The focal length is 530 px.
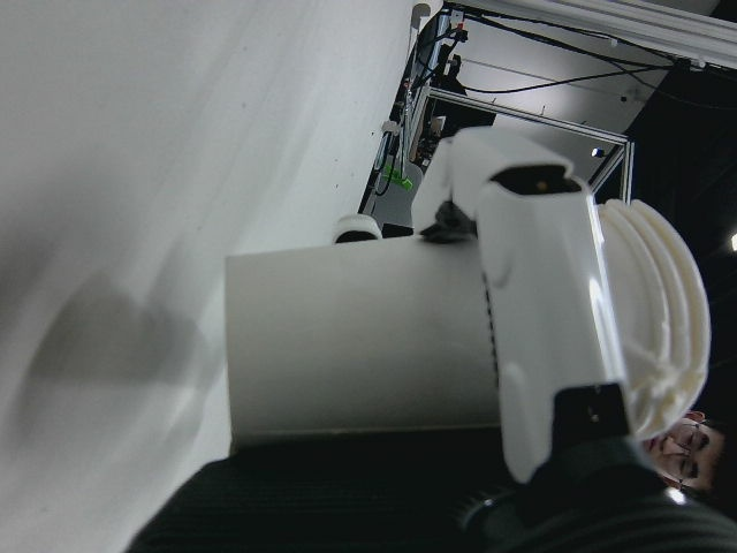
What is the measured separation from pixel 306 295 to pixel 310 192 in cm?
26.0

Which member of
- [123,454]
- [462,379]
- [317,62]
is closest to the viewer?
[462,379]

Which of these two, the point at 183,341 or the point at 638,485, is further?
the point at 183,341

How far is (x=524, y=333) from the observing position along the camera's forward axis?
2.99 inches

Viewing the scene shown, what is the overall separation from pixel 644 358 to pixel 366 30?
368 millimetres

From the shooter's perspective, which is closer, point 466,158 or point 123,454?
point 466,158

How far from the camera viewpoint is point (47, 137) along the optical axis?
0.110 meters

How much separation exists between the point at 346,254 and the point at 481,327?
0.110 ft

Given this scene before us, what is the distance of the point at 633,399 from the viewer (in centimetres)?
10.7

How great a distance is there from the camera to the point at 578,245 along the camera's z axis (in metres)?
0.077

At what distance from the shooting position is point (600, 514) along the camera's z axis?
6.3cm

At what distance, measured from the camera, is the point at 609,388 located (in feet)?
0.228

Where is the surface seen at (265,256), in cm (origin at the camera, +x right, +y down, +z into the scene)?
(-2.4, -0.6, 12.3)

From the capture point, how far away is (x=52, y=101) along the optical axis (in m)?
0.109

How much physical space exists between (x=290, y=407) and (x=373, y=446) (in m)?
0.018

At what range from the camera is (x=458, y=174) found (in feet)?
0.328

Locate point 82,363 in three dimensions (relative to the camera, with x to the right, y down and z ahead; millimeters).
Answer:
(-78, 22, 145)

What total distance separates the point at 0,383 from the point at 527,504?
0.360 ft

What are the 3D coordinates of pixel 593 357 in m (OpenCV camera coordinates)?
(0.029, 0.010, 0.070)

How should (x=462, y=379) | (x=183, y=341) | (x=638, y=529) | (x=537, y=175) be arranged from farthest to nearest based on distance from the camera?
(x=183, y=341) → (x=462, y=379) → (x=537, y=175) → (x=638, y=529)

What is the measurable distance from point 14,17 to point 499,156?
0.291 feet

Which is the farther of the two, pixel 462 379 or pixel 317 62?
pixel 317 62

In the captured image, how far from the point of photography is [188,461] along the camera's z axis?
25.7 centimetres
